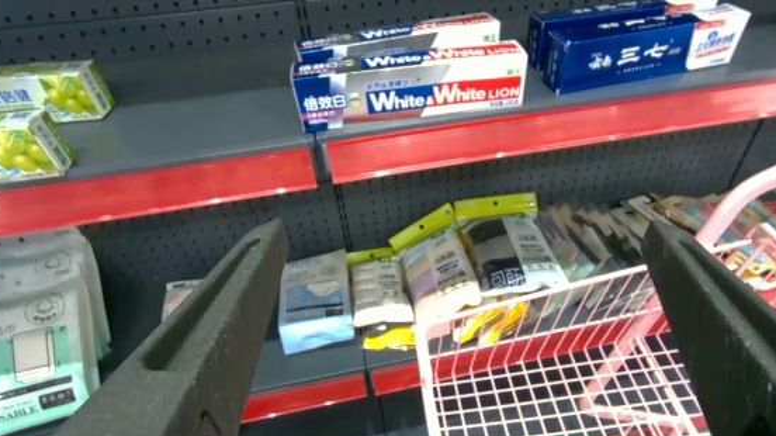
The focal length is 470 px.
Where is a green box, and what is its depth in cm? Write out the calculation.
Pixel: (24, 149)
Endpoints: (19, 111), (27, 178)
Size in the image = √((27 - 19)² + (178 - 111)²) = 67 px
Actual size ≈ 5.6 cm
Distance from the camera = focal length · actual size / size in the image = 470 · 5.6 / 67 = 39.3 cm
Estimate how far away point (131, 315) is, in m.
0.844
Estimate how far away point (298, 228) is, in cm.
88.1
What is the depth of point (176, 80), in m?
0.575
